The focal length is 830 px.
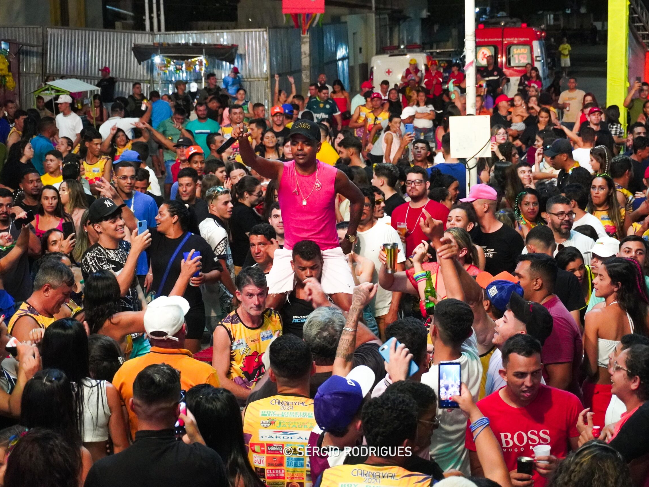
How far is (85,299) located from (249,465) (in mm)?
2061

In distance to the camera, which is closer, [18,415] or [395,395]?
[395,395]

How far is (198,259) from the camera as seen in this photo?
253 inches

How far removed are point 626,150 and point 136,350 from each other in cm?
1050

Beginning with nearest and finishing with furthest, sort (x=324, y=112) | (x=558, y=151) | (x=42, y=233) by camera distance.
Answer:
1. (x=42, y=233)
2. (x=558, y=151)
3. (x=324, y=112)

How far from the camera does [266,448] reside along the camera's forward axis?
396 cm

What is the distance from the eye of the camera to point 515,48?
24.0m

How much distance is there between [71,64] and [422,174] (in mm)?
16867

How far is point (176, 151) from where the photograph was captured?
1287 centimetres

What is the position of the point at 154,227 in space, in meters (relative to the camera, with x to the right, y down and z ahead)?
(-1.56, -0.14, 7.60)

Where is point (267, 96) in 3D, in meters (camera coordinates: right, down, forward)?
(-1.55, -3.97, 22.34)

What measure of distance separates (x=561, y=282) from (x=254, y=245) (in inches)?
99.5

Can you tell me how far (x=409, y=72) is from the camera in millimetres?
21035

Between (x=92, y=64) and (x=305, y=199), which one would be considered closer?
(x=305, y=199)

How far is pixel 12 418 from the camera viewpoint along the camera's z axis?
452 cm

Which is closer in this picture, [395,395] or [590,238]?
[395,395]

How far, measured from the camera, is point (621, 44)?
16.2m

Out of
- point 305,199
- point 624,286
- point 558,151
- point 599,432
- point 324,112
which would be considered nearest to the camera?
point 599,432

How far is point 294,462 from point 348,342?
2.27 ft

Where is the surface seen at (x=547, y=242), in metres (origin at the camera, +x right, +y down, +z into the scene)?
(1.73, -0.01, 6.40)

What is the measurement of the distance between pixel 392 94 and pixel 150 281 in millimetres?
12193

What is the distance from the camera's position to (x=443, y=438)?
4184mm

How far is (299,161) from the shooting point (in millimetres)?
6167
